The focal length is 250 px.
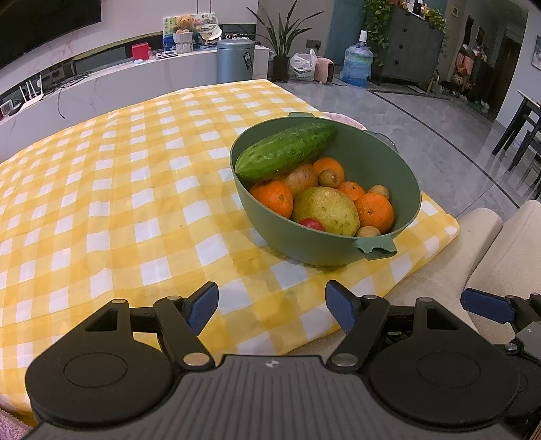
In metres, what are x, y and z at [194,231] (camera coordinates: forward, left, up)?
(0.264, 0.084, -0.005)

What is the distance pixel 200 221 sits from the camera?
27.4 cm

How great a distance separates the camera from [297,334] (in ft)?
0.692

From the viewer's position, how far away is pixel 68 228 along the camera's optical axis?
0.808 ft

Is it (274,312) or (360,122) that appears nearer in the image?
(274,312)

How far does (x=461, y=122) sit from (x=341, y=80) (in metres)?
1.439

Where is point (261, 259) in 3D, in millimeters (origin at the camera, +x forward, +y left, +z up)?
(248, 10, -32)

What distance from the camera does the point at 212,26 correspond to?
1365 millimetres

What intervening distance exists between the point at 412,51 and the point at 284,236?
3069 mm

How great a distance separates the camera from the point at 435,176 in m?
1.150

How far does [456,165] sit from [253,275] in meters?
1.671

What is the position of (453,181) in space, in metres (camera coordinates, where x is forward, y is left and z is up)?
(1.154, -1.032, 0.259)

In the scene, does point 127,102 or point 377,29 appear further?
point 377,29

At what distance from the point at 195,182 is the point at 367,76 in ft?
7.746

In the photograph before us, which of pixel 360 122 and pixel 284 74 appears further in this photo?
pixel 284 74

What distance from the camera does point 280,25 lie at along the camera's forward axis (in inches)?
59.87

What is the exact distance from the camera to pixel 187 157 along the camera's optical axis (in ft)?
1.160

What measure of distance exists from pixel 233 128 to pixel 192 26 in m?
1.601

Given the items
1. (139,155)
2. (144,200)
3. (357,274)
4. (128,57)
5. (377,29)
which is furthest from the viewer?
(377,29)

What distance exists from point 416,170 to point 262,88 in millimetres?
978

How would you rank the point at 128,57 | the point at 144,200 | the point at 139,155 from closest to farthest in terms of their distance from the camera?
the point at 144,200, the point at 139,155, the point at 128,57

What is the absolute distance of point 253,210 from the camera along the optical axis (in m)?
0.203

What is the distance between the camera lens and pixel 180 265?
0.776 ft
